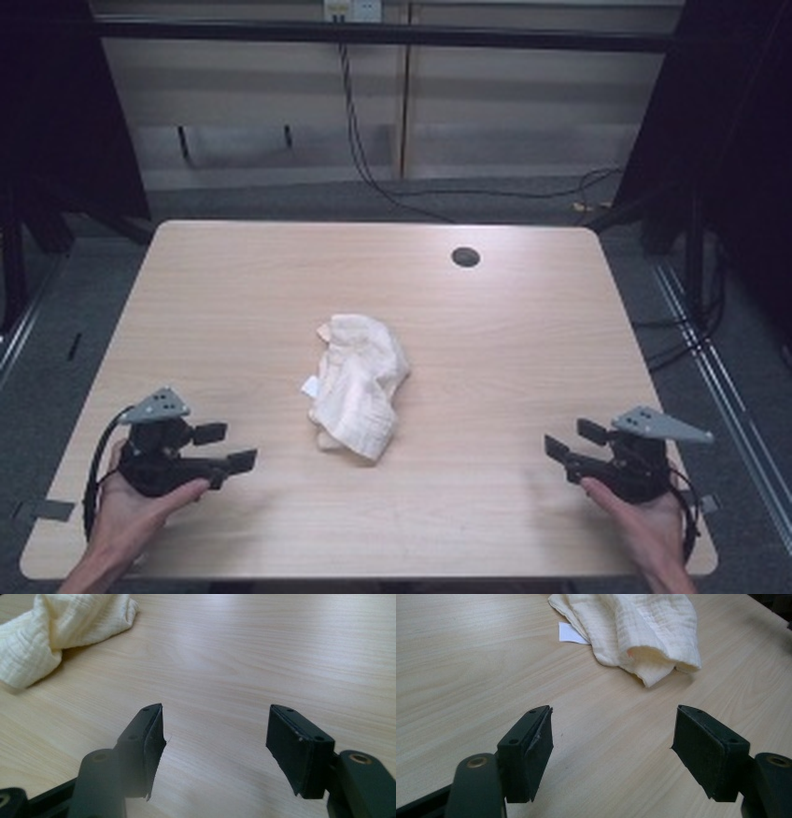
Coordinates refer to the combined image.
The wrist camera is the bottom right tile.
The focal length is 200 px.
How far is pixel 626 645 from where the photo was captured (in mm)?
179

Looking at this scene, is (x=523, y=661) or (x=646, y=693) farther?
(x=646, y=693)

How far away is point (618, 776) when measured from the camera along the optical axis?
0.14 metres

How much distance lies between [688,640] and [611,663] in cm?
7.9

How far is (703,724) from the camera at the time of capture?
0.258 ft

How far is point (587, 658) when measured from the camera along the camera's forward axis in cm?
20.1

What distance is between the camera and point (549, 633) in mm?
206

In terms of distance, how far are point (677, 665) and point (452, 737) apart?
20.7 cm

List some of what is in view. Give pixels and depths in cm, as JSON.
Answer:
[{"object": "small white label", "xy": [571, 633], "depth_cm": 21.5}]

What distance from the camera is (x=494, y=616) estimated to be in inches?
7.73

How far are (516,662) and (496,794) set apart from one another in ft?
0.47

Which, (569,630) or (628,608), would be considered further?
(569,630)

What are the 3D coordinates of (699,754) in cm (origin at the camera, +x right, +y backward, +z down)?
(4.2, -7.9, 1.9)

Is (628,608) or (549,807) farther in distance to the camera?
(628,608)

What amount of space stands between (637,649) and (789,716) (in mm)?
219

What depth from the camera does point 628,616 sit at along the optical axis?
0.617 ft

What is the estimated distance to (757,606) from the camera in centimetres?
44.3

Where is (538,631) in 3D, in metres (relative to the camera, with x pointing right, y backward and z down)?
(-0.055, -0.202, -0.074)
